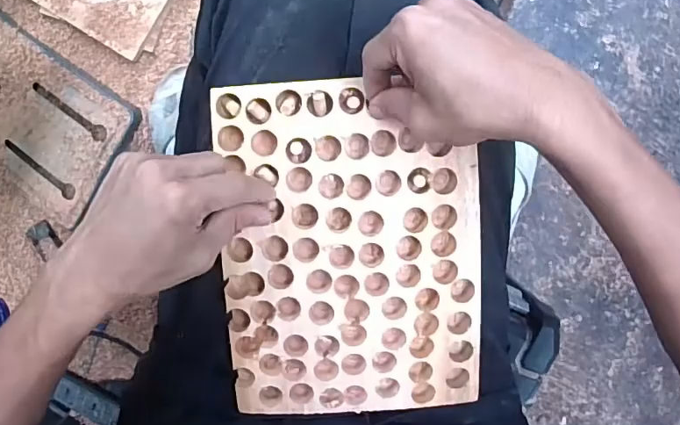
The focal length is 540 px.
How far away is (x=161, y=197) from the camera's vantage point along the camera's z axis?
0.270 m

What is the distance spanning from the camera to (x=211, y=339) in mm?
377

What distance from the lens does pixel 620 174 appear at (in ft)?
0.787

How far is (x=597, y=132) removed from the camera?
0.784ft

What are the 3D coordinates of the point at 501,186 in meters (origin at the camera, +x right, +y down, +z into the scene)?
(0.120, -0.017, 0.390)

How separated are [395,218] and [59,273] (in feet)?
0.699

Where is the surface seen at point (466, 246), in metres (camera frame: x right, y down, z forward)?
(0.084, 0.024, 0.356)

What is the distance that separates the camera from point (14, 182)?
0.789m

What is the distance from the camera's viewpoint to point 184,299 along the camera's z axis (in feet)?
1.290

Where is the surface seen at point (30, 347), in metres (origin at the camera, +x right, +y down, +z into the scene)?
(-0.185, 0.089, 0.285)

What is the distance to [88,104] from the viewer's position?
0.774 meters

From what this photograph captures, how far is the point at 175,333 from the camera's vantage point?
1.308 ft

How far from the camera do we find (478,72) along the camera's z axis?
0.251 metres

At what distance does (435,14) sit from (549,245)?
670mm
